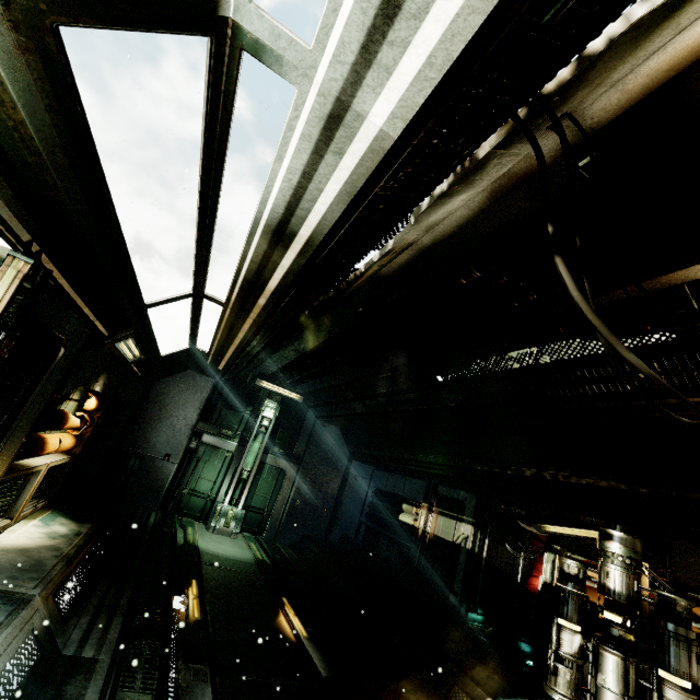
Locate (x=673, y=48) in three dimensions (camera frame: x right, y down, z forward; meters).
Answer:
(1.54, -1.44, 1.67)

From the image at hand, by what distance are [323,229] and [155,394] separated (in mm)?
9880

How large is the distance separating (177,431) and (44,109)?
10.3 meters

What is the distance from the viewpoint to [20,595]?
3404mm

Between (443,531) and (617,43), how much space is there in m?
9.44

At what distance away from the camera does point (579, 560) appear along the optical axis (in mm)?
6055

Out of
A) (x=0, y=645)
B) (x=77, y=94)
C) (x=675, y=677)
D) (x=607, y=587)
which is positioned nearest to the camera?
(x=77, y=94)

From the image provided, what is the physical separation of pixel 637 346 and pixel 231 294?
4492 mm

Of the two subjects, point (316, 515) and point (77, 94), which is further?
point (316, 515)

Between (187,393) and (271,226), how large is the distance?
9430 millimetres

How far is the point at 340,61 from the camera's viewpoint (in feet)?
5.13

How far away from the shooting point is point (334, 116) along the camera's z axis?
181cm

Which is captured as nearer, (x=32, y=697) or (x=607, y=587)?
(x=32, y=697)

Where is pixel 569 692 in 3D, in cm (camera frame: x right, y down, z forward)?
(259, 405, 413)

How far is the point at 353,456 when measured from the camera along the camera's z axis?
41.0 ft

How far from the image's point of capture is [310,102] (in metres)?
1.78

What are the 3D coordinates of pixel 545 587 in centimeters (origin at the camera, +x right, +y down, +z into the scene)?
(346, 421, 620)

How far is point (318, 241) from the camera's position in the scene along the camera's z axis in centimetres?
283

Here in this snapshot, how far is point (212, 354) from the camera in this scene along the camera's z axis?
8008 mm

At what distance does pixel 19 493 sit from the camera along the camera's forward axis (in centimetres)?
482

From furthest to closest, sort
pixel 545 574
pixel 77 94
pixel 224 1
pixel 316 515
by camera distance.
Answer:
pixel 316 515 → pixel 545 574 → pixel 77 94 → pixel 224 1

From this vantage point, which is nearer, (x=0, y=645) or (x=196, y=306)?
(x=0, y=645)

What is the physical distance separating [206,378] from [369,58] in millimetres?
10931
